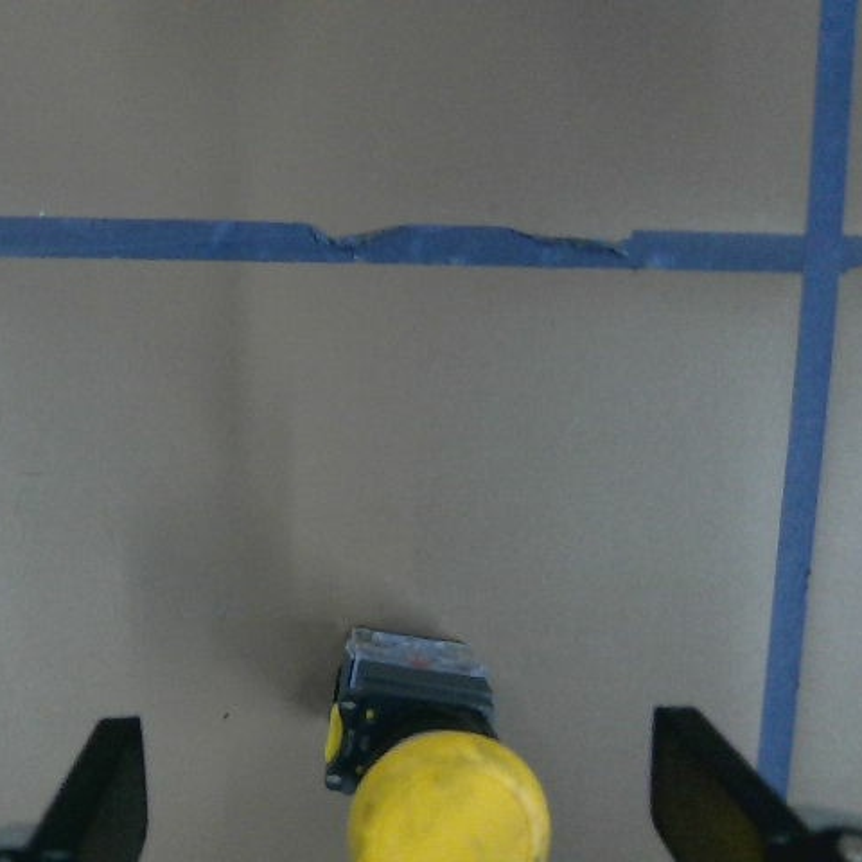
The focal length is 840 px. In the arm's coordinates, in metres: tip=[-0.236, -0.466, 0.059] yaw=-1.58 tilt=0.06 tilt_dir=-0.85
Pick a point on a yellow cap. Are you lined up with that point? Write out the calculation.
Yellow cap: pixel (448, 798)
Spot straight below the gripper: (369, 643)
Gap right in the image ≈ 0.010 m
Gap up in the image ≈ -0.012 m
Image right, in the arm's axes = (cos(yaw), sin(yaw)) = (cos(-1.58), sin(-1.58)) = (-0.009, -1.000)
Image up, in the arm's axes = (-sin(yaw), cos(yaw)) = (1.000, -0.009)
Move = gap right · image right + gap up · image up = 0.010 · (-0.009, -1.000) + (-0.012) · (1.000, -0.009) = (-0.012, -0.010) m
New position = tip + move = (-0.236, -0.466) + (-0.012, -0.010) = (-0.248, -0.476) m
Length of the move = √((-0.012)² + (-0.010)²) = 0.016 m
Lined up (within 0.02 m)? 0.016 < 0.02, so yes
